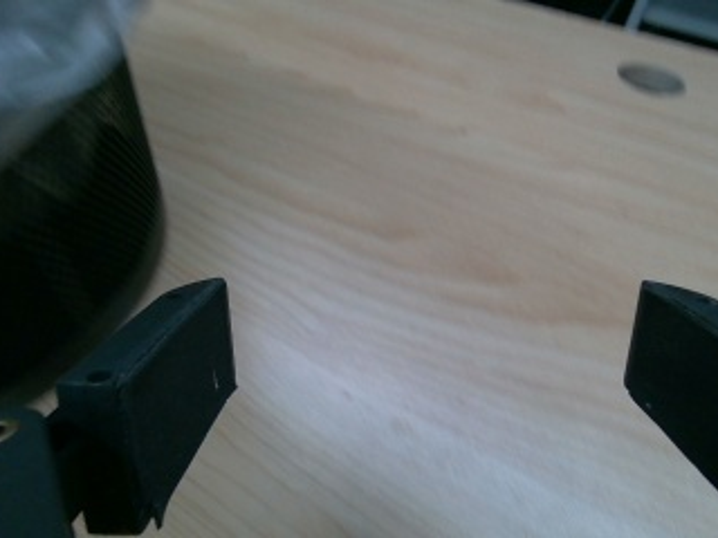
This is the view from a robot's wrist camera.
### Give me the depth of the spot at pixel (508,314). (Unit: millimetres) A rough figure will do. Answer in a sentence.
I'd say 200 millimeters.

### Which is at less depth: the spot at pixel (488,388) or the spot at pixel (449,113)? Tell me briefly.
The spot at pixel (488,388), it seems.

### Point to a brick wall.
There isn't a brick wall in this view.

### Give a pixel on the grommet, and its distance along the optical axis in millimetres.
(651,77), 353 millimeters

